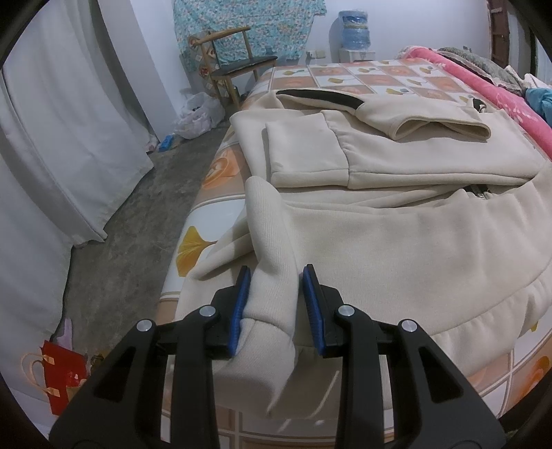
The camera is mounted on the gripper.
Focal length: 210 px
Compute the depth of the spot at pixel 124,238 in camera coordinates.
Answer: 92.0 centimetres
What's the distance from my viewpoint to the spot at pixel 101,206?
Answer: 96.3 centimetres
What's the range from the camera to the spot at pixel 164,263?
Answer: 77.9 centimetres
